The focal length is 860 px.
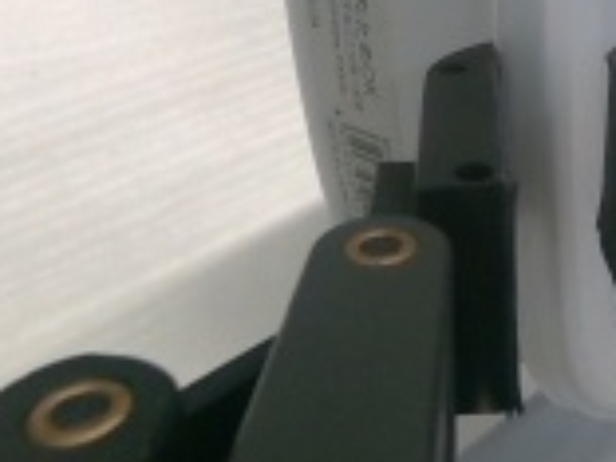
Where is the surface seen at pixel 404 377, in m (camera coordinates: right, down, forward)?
(0.007, 0.010, 0.060)

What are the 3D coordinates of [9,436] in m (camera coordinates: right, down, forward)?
(-0.019, 0.013, 0.063)

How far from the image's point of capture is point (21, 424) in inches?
2.52

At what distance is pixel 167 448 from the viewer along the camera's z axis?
0.208 ft

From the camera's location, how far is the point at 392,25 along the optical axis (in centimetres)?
14.3

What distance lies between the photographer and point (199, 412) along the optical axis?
0.070m

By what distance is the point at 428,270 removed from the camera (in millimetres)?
70

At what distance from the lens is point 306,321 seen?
0.067 metres

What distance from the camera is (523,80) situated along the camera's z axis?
10.8cm

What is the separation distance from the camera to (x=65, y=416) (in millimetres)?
66

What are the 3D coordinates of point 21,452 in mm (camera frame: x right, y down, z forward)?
(-18, 14, 62)

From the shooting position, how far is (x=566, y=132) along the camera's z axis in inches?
4.32
